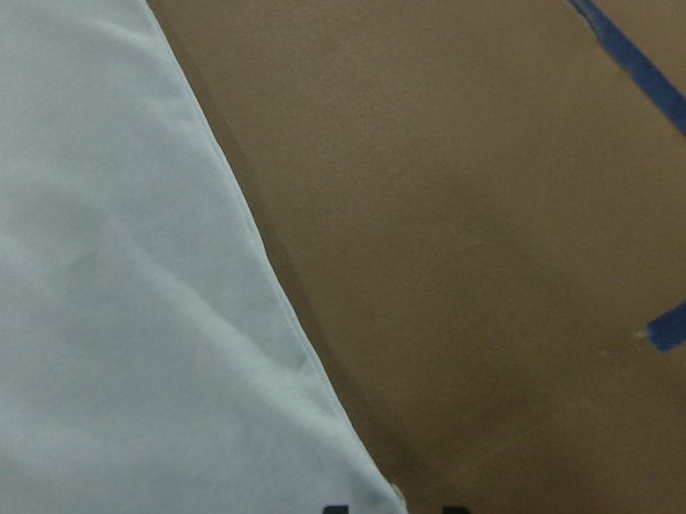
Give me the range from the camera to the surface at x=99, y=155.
~22.7 cm.
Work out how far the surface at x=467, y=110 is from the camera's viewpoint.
~20.6 cm.
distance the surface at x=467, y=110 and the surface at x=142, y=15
~15.8 cm.
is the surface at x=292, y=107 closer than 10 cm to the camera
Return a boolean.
False
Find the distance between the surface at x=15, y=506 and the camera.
~18.4 cm.
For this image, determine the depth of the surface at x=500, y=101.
~20.4 cm.
